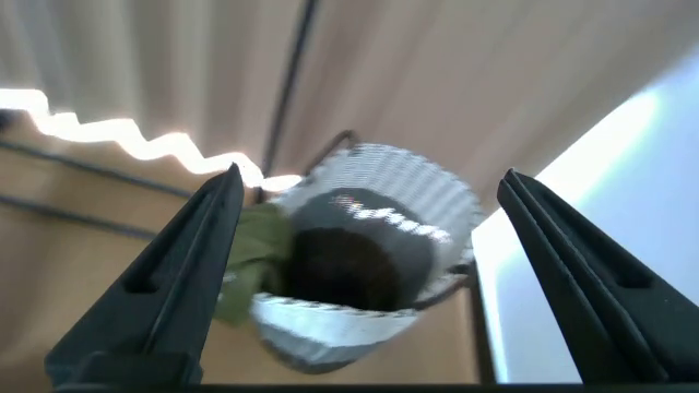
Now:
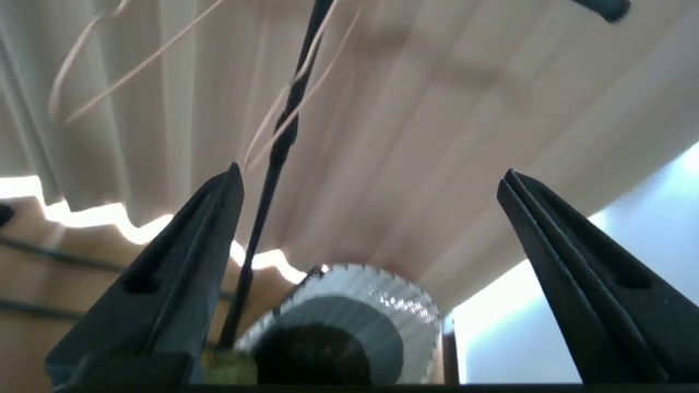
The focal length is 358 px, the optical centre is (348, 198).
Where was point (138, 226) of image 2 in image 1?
[148, 139]
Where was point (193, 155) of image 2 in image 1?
[210, 46]
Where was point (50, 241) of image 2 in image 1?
[57, 147]
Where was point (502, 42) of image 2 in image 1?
out of view
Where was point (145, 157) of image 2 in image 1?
[158, 49]
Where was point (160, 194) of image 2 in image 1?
[172, 101]
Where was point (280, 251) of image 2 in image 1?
[294, 175]
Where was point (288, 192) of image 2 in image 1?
[311, 96]
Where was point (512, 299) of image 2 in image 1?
hidden
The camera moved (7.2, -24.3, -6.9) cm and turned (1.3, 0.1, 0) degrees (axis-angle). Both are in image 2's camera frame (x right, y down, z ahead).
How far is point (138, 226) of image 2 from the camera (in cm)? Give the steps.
Same point in image 1: (148, 139)
Lens distortion: small
Without the rotation = (148, 139) rotated by (-1.3, -0.1, 0) degrees = (148, 147)
Disparity in y = 147 - 226 = -79 px
Pixels from centre = 147 - 198 = -51 px
Depth = (focal length · move down - pixels from centre · move ahead) / disparity = (358 · (-24.3) - (-51) · (-6.9)) / (-79) = (-8699.4 - 351.9) / (-79) = -9051.3 / (-79) = 114.6 cm
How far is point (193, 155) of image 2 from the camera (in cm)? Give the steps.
Same point in image 1: (210, 46)
Lens distortion: small
Without the rotation = (210, 46) rotated by (-1.3, -0.1, 0) degrees = (211, 55)
Disparity in y = 55 - 155 = -100 px
Pixels from centre = 55 - 198 = -143 px
Depth = (focal length · move down - pixels from centre · move ahead) / disparity = (358 · (-24.3) - (-143) · (-6.9)) / (-100) = (-8699.4 - 986.7) / (-100) = -9686.1 / (-100) = 96.9 cm
